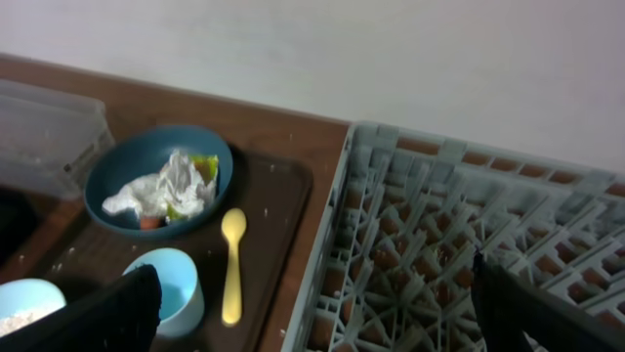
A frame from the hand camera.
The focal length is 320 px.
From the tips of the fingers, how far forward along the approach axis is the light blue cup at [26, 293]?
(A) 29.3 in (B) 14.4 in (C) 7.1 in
C
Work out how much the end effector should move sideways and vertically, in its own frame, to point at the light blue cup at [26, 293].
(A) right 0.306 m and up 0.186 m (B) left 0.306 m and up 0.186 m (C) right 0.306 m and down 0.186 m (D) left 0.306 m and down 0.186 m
D
